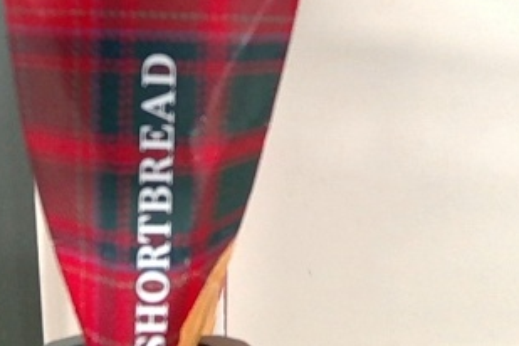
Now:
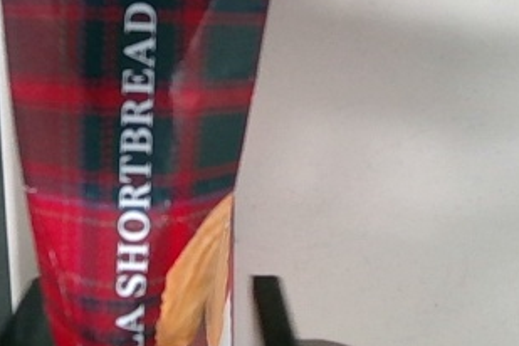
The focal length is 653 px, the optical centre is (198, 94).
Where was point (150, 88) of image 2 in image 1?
moved
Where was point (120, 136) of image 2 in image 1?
moved
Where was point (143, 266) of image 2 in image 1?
moved
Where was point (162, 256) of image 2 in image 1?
moved
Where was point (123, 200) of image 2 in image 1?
moved
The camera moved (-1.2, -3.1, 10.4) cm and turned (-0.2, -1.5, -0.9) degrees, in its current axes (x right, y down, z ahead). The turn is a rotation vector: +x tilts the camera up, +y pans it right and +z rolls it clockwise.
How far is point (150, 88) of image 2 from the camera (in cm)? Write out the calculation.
Match in image 1: it moved, so can't triangulate
Depth ≈ 8.3 cm
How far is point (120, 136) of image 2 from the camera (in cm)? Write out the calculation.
Match in image 1: it moved, so can't triangulate
Depth ≈ 8.4 cm
